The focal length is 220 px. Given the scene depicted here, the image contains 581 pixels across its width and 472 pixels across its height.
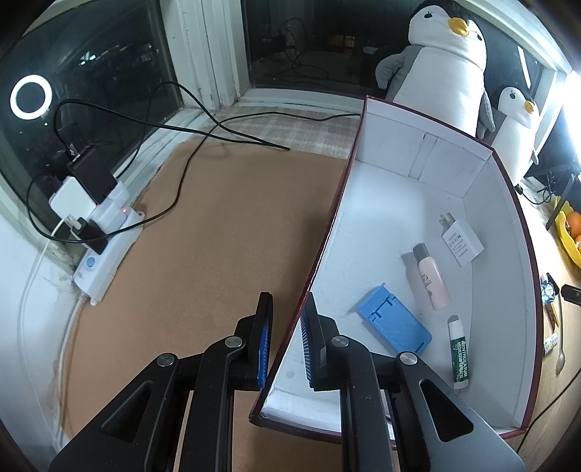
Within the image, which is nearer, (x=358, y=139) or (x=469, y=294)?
(x=358, y=139)

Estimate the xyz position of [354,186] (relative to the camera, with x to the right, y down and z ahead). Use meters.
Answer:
(0.086, -0.070, 0.267)

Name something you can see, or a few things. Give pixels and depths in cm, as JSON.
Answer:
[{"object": "power strip", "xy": [105, 247], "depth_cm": 20.0}, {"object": "blue stand", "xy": [394, 323], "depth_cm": 17.5}, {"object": "pink bottle", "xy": [430, 276], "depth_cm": 18.5}, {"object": "white charger", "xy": [461, 241], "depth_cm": 19.2}, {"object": "lip balm tube", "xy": [458, 352], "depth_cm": 14.3}]

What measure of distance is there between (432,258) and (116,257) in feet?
1.159

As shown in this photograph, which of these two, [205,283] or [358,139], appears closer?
[358,139]

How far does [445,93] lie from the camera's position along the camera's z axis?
0.649ft

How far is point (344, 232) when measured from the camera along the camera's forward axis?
232mm

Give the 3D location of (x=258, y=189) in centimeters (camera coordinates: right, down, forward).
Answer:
(-3.5, -6.4, 27.0)

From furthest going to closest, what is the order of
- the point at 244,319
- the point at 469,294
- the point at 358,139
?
1. the point at 469,294
2. the point at 358,139
3. the point at 244,319

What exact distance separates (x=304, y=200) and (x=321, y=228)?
4.3cm

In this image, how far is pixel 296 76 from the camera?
37.9 centimetres

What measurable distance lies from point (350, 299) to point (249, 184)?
7.28 inches

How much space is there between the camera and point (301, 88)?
0.402m

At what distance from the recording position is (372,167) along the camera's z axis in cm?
28.8

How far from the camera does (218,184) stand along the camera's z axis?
0.915ft

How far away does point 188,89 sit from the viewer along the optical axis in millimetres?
345

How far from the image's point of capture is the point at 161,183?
289 millimetres

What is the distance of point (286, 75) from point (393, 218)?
1.249 feet
